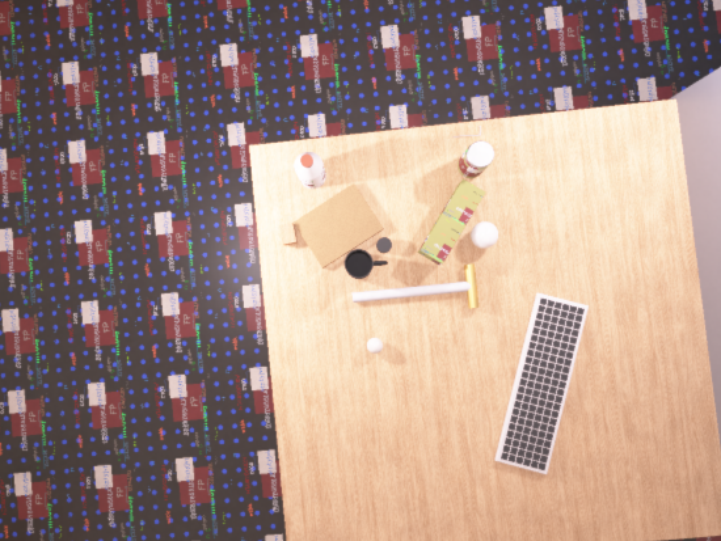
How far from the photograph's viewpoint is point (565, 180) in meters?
1.394

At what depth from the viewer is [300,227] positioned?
1368 millimetres

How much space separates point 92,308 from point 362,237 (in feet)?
4.535

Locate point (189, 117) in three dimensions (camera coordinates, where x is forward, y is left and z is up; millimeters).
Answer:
(2194, 708, 634)

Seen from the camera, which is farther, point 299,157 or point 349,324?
point 349,324

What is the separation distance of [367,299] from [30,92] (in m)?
1.822

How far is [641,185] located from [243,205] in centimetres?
143.2

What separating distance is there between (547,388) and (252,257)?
4.161ft

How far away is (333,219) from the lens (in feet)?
4.490

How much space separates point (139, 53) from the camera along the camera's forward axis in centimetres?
220.4

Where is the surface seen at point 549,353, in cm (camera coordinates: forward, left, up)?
(136.0, -47.2, -20.6)

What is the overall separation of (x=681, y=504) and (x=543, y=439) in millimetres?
378

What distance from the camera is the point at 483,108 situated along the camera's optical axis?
2196 mm

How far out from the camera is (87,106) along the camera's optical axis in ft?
7.201

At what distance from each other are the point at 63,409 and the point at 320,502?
1360 millimetres

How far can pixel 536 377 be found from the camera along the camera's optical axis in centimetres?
136.0

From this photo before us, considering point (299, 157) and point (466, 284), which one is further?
point (466, 284)

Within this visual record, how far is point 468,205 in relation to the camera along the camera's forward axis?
1.322 metres

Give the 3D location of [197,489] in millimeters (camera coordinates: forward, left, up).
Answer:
(2137, 658, -880)

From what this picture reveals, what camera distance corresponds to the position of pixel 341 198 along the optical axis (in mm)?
1371
